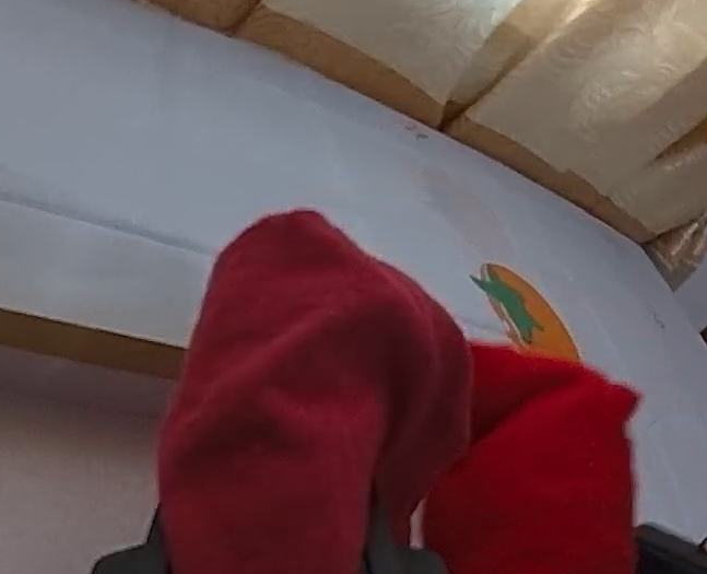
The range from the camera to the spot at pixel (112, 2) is 340 millimeters.
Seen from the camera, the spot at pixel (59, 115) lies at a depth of 243 millimeters.
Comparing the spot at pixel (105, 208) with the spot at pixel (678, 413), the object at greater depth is the spot at pixel (678, 413).
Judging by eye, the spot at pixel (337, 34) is 404 millimeters from the camera.
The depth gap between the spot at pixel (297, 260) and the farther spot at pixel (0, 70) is 139 millimeters.
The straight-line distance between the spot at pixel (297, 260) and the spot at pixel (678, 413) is 388 millimeters.
